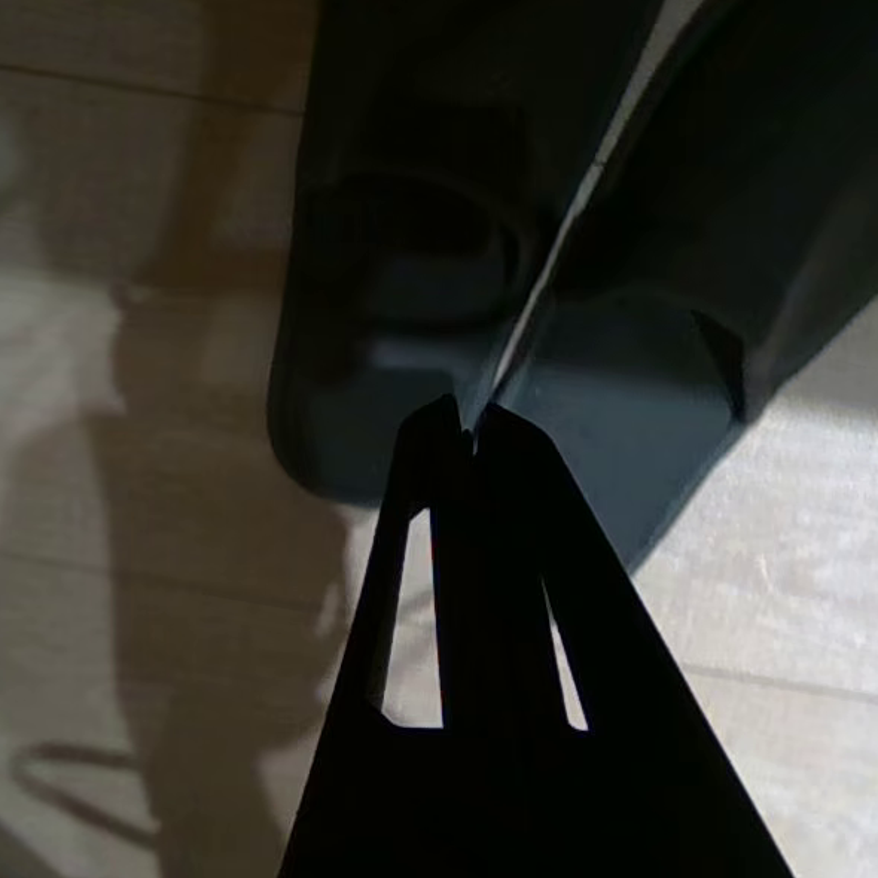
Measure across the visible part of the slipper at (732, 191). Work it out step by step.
Actual size ≈ 10.1 cm
Opposite edges: (638, 106), (862, 307)
Size in the image = √((862 - 638)² + (307 - 106)²) = 301 px
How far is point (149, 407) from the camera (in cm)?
38.5
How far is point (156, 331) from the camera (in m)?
0.374
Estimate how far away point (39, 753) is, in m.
0.448
